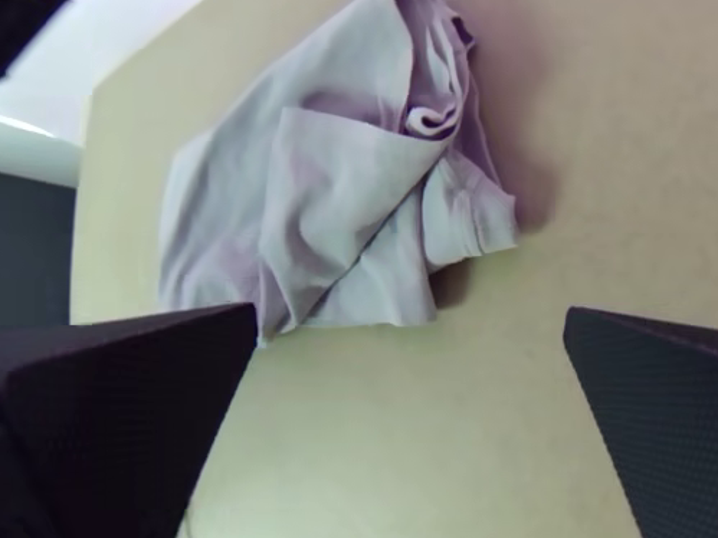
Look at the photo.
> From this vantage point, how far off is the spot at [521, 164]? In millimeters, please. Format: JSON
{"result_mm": 253}
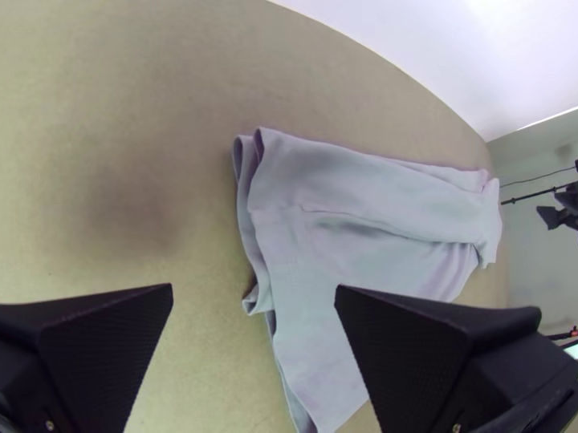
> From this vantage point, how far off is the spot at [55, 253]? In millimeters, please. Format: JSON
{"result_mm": 102}
